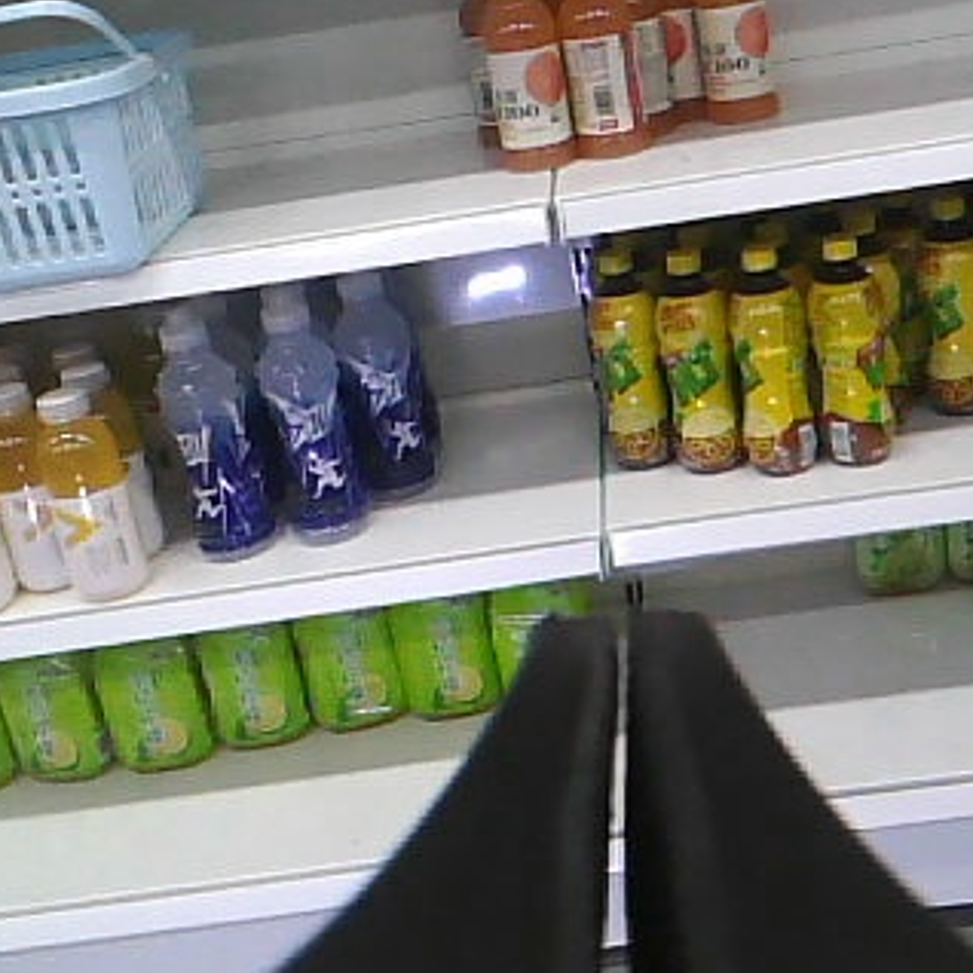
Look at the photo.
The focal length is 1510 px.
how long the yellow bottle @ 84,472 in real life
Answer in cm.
around 18.9cm
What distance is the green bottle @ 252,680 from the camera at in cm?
around 149.4cm
